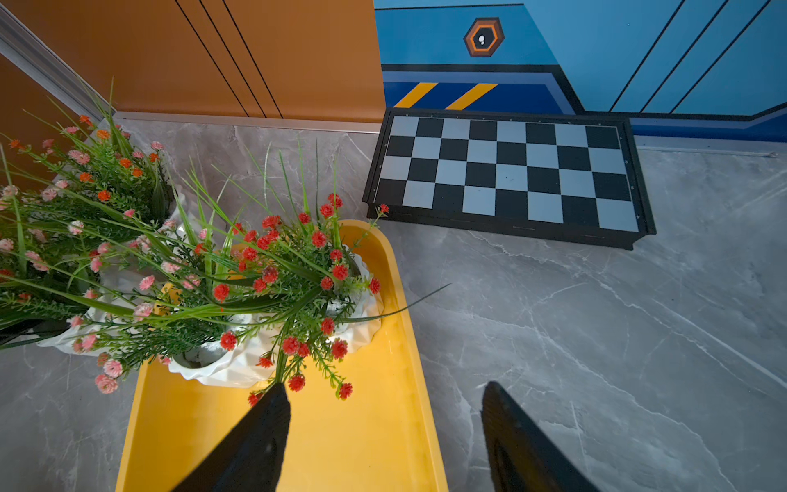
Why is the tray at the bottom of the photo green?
The tray isn't green; it is yellow.
Need the vertical delta between the gripper's pointing axis and the board located at (507, 171) in tool coordinates. (in cm)
0.8 up
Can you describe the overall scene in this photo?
Artificial-looking flowers in white pots stand at the left, some of them over a yellow tray, on a grey marble-patterned surface. A checkered item lies near the top right, in front of orange and blue panels. Two dark gripper fingers reach in from the bottom edge.
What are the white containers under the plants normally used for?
Holding plants or flowers
Find the left/right offset of the board located at (507, 171) relative to the tips of the gripper. (in cm)
14.7 right
How far forward must the end effector still travel before its fingertips come level with the board located at (507, 171)? (in cm) Digits only.
27.7
